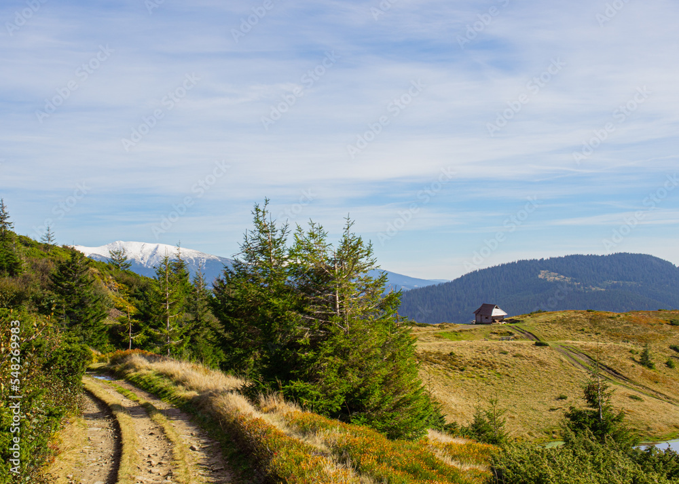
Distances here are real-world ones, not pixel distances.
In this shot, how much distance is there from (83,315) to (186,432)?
1517 inches

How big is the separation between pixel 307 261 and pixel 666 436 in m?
45.2

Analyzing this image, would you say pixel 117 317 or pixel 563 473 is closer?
pixel 563 473

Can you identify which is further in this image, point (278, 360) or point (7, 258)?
point (7, 258)

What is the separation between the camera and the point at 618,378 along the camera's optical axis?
5731 centimetres

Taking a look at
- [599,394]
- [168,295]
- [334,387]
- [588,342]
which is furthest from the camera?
[588,342]

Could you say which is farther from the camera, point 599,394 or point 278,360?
point 599,394

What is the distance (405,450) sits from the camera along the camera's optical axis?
1037 cm

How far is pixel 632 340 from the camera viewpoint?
2960 inches

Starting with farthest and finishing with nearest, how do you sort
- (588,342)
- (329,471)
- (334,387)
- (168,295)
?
(588,342) → (168,295) → (334,387) → (329,471)

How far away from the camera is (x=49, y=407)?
9.41m

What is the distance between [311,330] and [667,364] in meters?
71.5

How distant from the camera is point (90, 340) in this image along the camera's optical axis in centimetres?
4191

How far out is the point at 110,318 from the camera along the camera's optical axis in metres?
52.1

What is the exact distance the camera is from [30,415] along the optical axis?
7703mm

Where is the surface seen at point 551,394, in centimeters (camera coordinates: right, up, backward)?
(2694, -1937, -5094)

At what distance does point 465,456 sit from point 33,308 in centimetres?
3897

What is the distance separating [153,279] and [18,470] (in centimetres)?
5862

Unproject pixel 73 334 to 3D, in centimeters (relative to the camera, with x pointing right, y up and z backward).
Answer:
(-1286, -450, -1934)

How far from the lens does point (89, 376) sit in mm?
21969

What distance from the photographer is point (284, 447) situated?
27.9 feet

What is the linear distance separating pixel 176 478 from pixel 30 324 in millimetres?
6899

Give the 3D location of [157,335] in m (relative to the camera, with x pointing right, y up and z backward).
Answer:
(-19.08, -9.84, -42.00)
